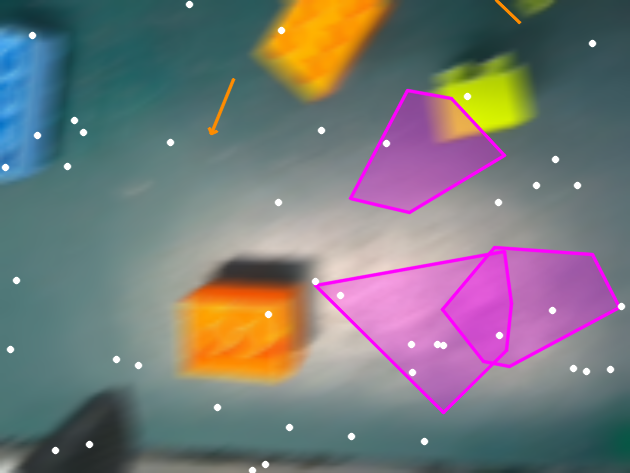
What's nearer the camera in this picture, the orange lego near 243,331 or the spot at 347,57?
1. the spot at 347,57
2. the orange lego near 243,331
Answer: 1. the spot at 347,57
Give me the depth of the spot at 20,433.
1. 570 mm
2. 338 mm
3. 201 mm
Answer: 2. 338 mm
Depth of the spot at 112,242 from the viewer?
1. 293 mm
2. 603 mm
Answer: 1. 293 mm
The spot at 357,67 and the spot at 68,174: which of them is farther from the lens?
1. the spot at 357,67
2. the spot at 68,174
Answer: 2. the spot at 68,174
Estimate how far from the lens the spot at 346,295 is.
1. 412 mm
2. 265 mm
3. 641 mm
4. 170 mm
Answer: 2. 265 mm
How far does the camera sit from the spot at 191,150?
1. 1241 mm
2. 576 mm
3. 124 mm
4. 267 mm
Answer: 4. 267 mm
